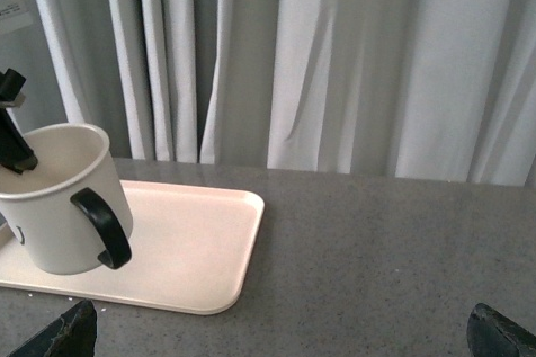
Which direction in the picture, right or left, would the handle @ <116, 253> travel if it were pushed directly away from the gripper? left
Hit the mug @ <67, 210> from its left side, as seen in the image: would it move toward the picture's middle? yes
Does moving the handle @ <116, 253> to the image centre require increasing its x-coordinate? yes
